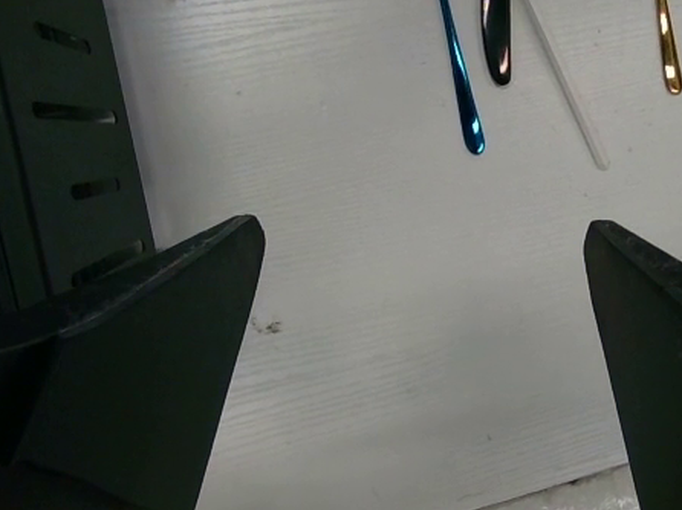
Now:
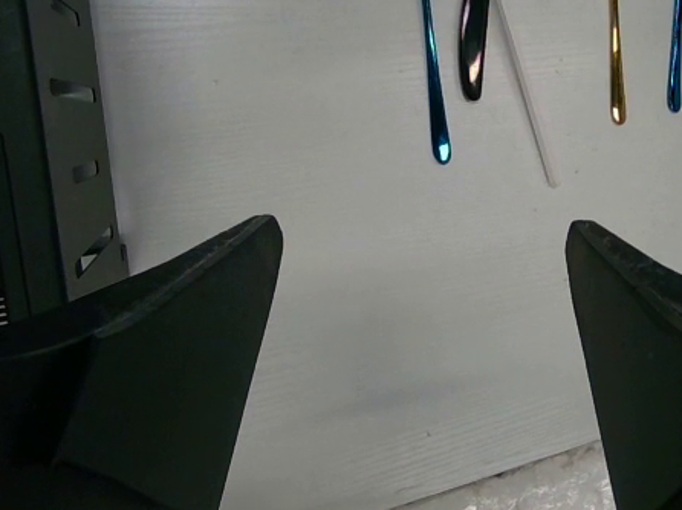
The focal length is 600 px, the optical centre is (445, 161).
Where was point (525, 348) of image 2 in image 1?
[588, 345]
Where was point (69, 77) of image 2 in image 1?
[70, 101]
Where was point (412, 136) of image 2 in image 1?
[440, 129]
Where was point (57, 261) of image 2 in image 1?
[43, 272]
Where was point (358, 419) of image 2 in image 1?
[412, 423]
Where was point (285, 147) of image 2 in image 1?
[311, 151]
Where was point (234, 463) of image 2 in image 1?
[291, 467]
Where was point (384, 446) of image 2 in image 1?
[442, 451]
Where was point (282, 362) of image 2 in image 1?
[328, 366]
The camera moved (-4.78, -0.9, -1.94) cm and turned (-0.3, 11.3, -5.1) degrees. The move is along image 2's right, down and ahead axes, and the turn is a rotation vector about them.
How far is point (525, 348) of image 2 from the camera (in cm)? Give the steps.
Same point in image 1: (588, 345)
Lens distortion: small
Corrected for the turn = (588, 345) rotated by (0.3, -11.3, 5.1) degrees = (451, 344)
Disparity in x = 451 − 525 = -74 px
Pixels from centre = 451 − 445 = 6 px
Depth = (focal length × move right − pixels from centre × move ahead) ÷ disparity = (600 × (-4.78) − 6 × (-1.94)) ÷ (-74) = (-2868 − (-11.64)) ÷ (-74) = -2856.36 ÷ (-74) = 38.6 cm
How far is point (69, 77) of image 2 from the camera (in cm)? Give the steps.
Same point in image 1: (70, 101)
Lens distortion: small
Corrected for the turn = (70, 101) rotated by (0.3, -11.3, 5.1) degrees = (-112, 43)
Disparity in x = -112 − 69 = -181 px
Pixels from centre = -112 − 445 = -557 px
Depth = (focal length × move right − pixels from centre × move ahead) ÷ disparity = (600 × (-4.78) − (-557) × (-1.94)) ÷ (-181) = (-2868 − 1080.58) ÷ (-181) = -3948.58 ÷ (-181) = 21.8 cm
